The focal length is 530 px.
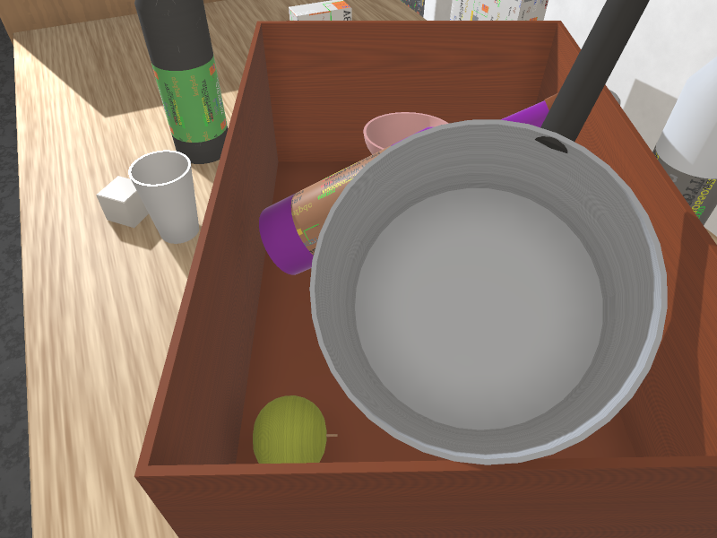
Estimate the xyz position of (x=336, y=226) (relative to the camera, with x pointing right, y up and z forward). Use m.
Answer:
(-0.014, 0.027, 0.345)

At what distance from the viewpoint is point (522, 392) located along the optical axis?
39.7 centimetres

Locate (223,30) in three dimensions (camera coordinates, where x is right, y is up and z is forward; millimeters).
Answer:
(-304, 538, 1204)

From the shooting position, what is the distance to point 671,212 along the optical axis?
1.509 feet

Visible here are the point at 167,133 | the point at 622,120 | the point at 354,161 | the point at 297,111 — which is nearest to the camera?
the point at 622,120

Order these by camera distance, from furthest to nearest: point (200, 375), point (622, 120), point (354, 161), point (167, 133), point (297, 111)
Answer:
point (167, 133), point (354, 161), point (297, 111), point (622, 120), point (200, 375)

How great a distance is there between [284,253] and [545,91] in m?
0.466

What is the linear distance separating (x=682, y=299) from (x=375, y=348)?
26.1 cm

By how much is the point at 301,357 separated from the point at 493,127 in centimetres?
35.9

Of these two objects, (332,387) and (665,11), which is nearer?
(332,387)

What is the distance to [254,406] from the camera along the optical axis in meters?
0.555

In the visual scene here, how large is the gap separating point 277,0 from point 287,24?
726 mm

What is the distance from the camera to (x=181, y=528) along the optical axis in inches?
13.62

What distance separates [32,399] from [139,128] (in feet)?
1.718

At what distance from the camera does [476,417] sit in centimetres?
40.0

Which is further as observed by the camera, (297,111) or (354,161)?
(354,161)

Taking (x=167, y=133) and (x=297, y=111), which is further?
(x=167, y=133)

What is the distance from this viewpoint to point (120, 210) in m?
0.728

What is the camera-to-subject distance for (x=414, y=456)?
0.519 m

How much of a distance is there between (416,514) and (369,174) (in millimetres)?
216

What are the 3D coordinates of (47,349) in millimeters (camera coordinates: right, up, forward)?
(-352, -91, 606)

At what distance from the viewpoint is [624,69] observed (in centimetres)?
102.4

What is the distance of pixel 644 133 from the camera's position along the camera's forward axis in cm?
102.4
